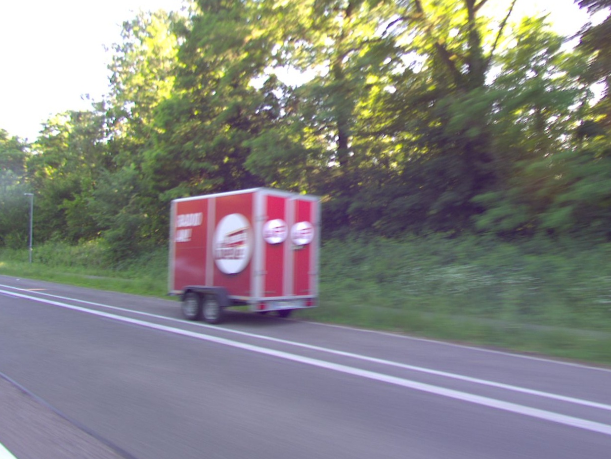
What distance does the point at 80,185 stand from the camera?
134 ft

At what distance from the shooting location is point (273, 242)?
9.52 m

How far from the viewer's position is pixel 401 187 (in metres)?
24.7

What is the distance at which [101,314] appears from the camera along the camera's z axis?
464 inches

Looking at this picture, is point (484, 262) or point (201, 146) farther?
point (201, 146)

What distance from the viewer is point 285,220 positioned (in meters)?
9.74

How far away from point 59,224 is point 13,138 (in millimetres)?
24591

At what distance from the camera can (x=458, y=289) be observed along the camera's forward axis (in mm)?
12540

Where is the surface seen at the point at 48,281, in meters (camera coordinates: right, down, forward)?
(-11.80, 2.34, 23.97)

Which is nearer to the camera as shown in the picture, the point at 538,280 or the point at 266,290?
the point at 266,290

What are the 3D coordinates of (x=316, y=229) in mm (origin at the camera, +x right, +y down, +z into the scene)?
(249, -5, 10354)

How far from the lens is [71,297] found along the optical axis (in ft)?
53.4

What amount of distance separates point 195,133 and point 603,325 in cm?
2134

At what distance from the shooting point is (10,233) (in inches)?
1992

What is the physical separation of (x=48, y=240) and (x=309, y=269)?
39.7 m

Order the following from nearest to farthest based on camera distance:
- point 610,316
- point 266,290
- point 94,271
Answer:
1. point 266,290
2. point 610,316
3. point 94,271

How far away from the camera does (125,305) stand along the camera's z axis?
14.0m

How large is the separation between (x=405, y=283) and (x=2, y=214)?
4151 cm

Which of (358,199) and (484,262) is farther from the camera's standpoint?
(358,199)

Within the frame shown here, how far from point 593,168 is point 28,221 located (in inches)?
1729

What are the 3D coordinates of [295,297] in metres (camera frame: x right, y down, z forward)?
(-0.19, 1.31, 9.84)

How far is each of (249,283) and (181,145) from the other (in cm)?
1964

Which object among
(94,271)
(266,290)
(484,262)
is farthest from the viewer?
(94,271)
